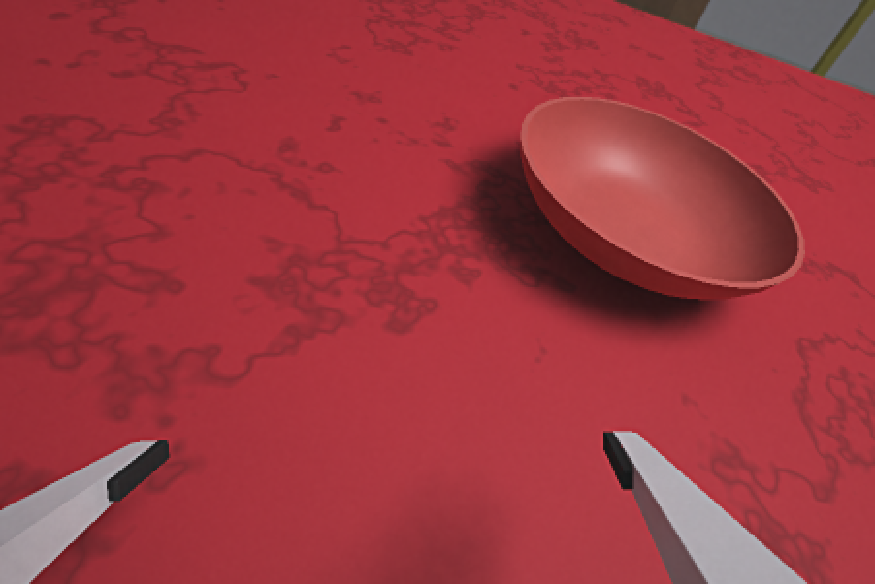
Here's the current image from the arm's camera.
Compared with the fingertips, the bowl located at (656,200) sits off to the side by 0.128 m right.
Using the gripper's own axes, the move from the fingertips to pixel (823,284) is 0.225 m right, 0.003 m up and 0.177 m forward.
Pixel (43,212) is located 0.163 m from the end effector's fingertips.
